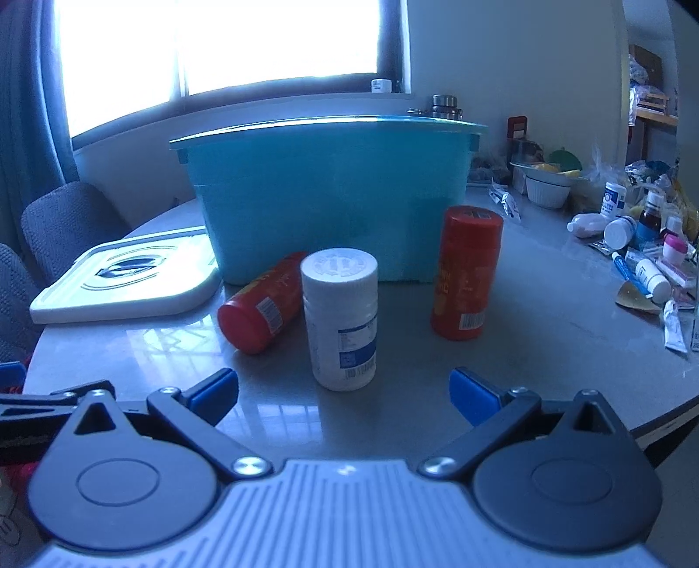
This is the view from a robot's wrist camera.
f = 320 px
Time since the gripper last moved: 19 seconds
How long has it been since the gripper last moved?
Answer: It has been 19 seconds since the gripper last moved.
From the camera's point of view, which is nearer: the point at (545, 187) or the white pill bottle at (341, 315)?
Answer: white pill bottle
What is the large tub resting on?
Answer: A grey table
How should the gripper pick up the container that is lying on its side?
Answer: Grip across its middle so it can't roll
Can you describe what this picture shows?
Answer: A gripper faces a table by a bright window, with a few containers in front of a big plastic tub and a clutter of small items off to the right.
